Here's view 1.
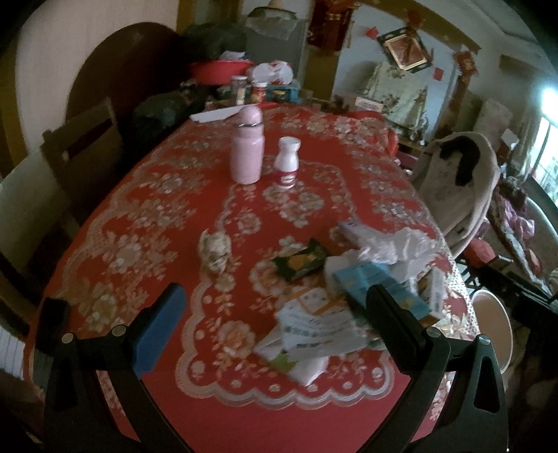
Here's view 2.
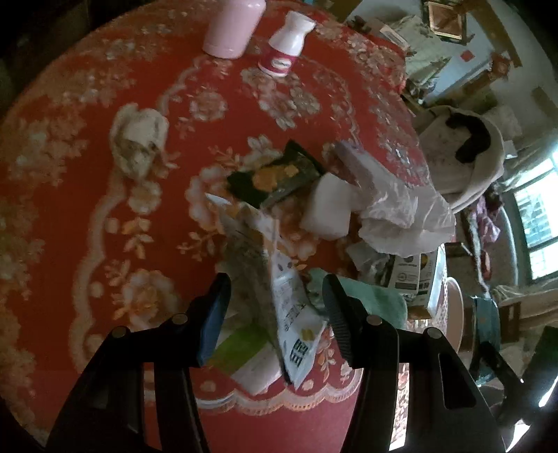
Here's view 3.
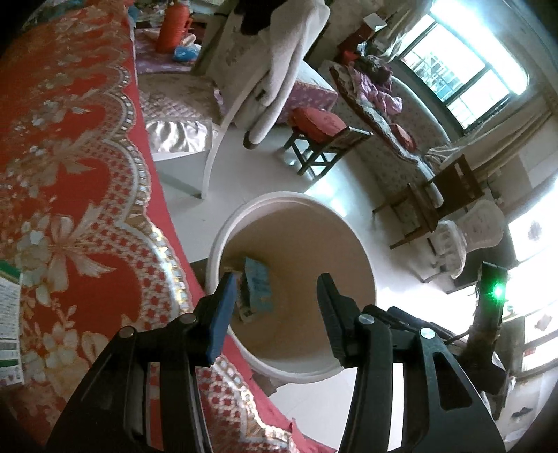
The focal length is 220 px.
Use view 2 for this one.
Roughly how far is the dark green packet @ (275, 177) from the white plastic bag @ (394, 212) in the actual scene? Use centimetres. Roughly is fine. 11 cm.
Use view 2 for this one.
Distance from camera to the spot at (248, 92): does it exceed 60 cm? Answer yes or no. No.
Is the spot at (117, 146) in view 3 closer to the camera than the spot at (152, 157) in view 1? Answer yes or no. Yes.
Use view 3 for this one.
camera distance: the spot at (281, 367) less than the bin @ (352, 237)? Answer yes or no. Yes.
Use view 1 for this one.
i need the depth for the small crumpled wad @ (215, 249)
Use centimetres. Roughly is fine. 28 cm.
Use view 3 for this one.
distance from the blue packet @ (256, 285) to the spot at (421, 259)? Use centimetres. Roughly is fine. 209 cm.
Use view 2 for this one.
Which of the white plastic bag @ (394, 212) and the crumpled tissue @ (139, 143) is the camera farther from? The white plastic bag.
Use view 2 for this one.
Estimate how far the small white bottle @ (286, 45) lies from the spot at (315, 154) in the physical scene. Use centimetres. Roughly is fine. 17 cm.
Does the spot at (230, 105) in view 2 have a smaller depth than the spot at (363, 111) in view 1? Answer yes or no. Yes.
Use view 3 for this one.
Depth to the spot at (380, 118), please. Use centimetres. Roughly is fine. 183 cm.
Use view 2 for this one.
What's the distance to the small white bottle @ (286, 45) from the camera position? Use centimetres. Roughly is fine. 22 cm.
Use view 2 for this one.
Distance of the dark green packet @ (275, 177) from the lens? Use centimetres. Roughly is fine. 18 cm.
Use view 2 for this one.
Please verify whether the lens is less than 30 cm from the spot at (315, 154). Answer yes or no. Yes.
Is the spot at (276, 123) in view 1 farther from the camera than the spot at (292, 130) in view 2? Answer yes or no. Yes.
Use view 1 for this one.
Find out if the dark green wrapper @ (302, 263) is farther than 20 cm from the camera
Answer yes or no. Yes.
